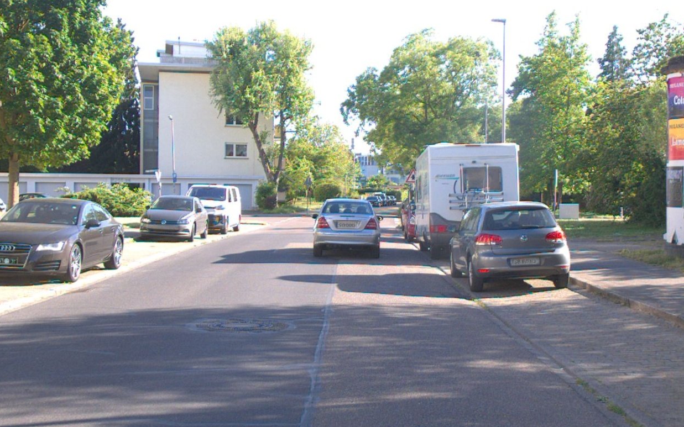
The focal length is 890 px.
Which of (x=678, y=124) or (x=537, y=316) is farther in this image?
(x=678, y=124)

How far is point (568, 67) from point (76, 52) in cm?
5092

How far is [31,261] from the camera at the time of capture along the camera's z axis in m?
15.4

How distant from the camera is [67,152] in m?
32.2

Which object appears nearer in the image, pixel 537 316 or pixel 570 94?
pixel 537 316

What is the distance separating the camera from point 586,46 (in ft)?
229

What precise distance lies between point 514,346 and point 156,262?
1301 cm

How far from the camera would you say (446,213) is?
71.4ft

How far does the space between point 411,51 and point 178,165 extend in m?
23.8

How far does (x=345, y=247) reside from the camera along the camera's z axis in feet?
71.0

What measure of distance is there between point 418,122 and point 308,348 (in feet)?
215

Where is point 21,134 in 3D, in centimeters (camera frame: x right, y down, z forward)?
(-1060, -250, 2967)

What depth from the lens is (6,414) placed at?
253 inches

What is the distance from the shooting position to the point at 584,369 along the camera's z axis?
8.54 meters

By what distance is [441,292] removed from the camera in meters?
15.3

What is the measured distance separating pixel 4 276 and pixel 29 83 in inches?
543

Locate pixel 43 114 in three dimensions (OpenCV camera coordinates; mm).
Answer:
(-9984, -3183, 29973)

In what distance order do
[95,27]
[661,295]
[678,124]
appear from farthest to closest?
[95,27]
[678,124]
[661,295]

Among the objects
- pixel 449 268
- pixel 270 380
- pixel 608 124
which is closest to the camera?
pixel 270 380

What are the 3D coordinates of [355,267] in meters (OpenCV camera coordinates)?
(0.29, 1.11, 19.24)

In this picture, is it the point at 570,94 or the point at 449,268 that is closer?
the point at 449,268

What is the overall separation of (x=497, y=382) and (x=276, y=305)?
17.9 ft

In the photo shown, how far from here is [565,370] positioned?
28.2 feet
